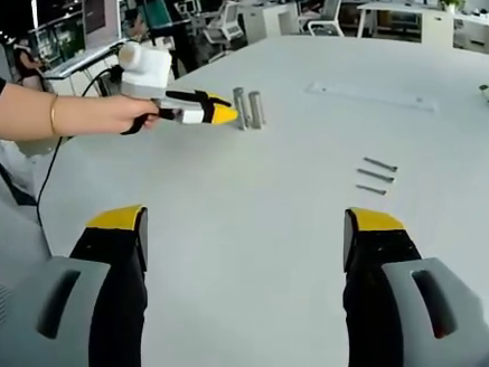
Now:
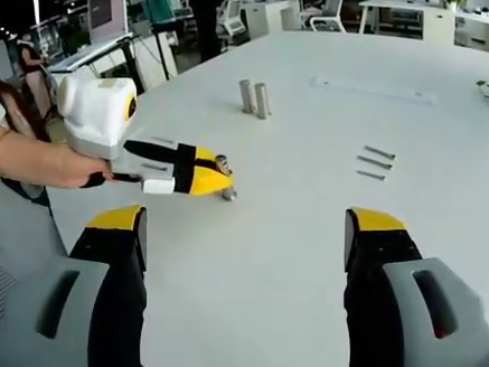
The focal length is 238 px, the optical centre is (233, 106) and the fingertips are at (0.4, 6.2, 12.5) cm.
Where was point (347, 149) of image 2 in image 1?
[346, 160]
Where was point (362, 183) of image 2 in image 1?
[362, 197]
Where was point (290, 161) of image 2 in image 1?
[286, 174]
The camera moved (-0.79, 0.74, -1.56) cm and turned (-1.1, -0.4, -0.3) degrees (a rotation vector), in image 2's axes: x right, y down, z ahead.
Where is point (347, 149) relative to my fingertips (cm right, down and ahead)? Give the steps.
In image 1: (346, 160)
Lens distortion: too large to triangulate
Depth by eye ≈ 31.5 cm
Right of the camera ≈ 16.6 cm
Down from the camera ≈ 6.3 cm
From the fingertips = (right, down, depth) - fingertips = (16.6, 6.3, 31.5) - (0.4, 6.2, 12.5) = (16.2, 0.1, 19.0) cm
Between the fingers? no
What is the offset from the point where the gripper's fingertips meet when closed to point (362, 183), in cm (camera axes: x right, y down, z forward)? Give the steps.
In image 1: (362, 197)
Lens distortion: too large to triangulate
Depth by eye ≈ 25.3 cm
Right of the camera ≈ 16.0 cm
Down from the camera ≈ 9.6 cm
From the fingertips = (right, down, depth) - fingertips = (16.0, 9.6, 25.3) - (0.4, 6.2, 12.5) = (15.6, 3.4, 12.8) cm
Between the fingers? no
